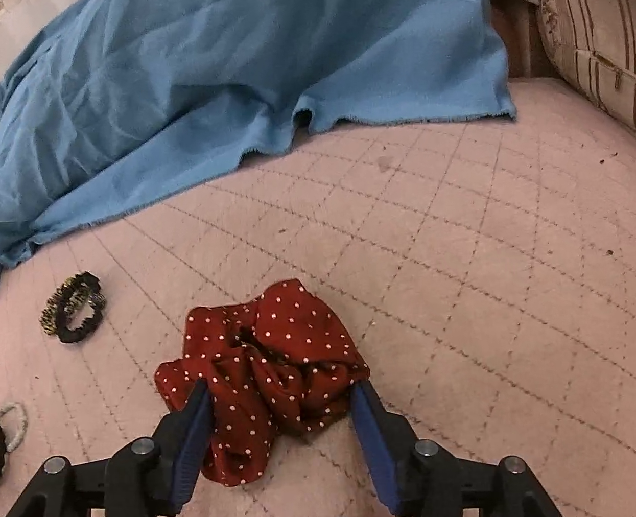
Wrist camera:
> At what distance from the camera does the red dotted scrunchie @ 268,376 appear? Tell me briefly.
Depth: 4.0 inches.
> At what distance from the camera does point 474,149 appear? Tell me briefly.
Depth: 8.2 inches.
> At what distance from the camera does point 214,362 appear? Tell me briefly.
Depth: 4.1 inches.
